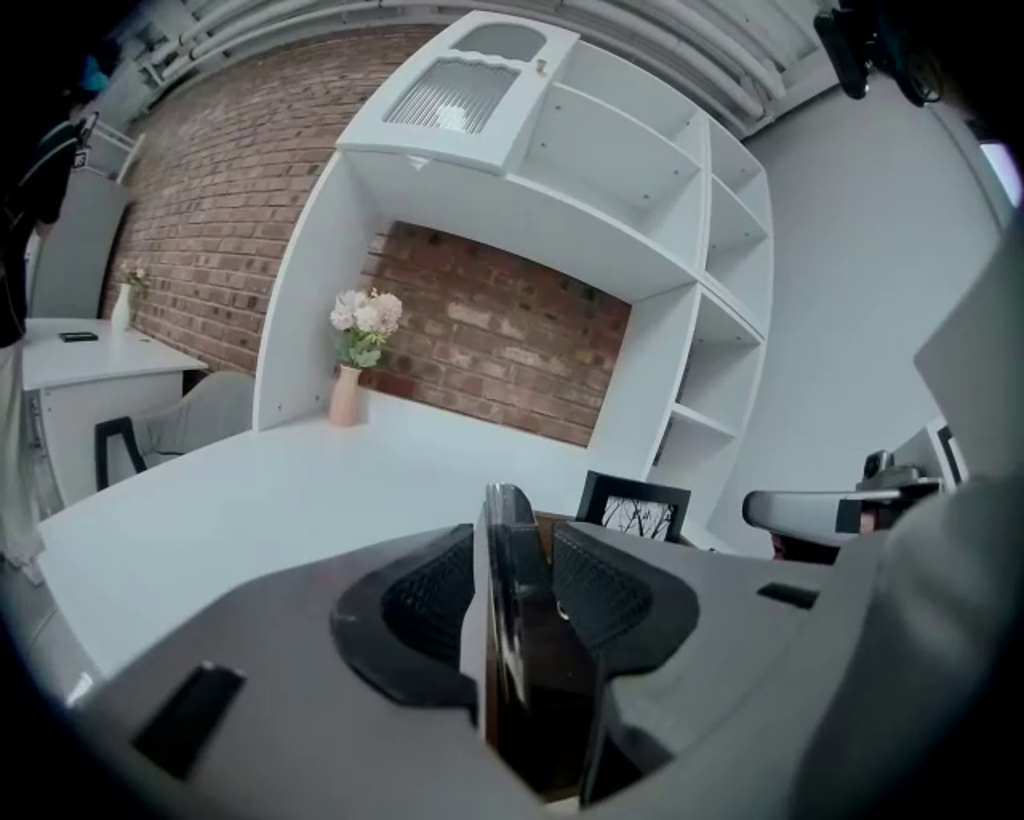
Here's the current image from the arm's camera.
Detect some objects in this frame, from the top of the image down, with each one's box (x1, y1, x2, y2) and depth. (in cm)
pale pink flower bouquet: [330, 288, 403, 370], 36.5 cm
pink vase: [328, 365, 362, 428], 45.2 cm
black picture frame: [576, 471, 691, 545], 16.8 cm

